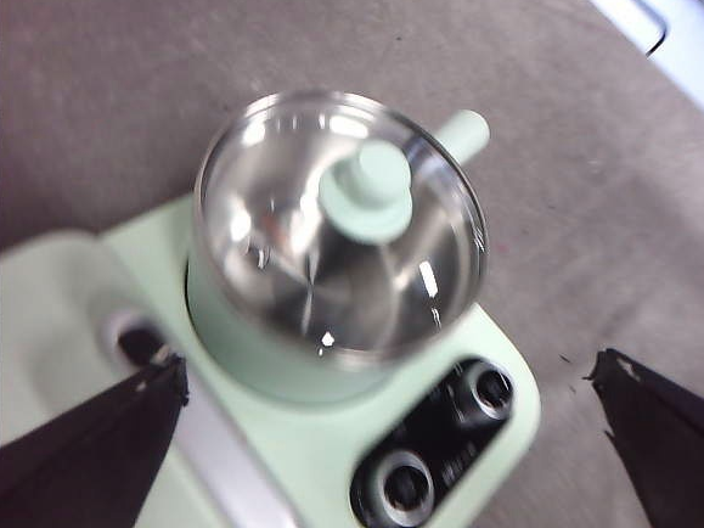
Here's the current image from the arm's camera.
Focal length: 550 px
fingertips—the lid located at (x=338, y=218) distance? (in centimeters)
about 15.0 cm

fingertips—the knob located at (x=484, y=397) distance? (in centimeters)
about 24.4 cm

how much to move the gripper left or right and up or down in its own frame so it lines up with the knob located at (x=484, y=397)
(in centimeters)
right 5.7 cm and down 14.6 cm

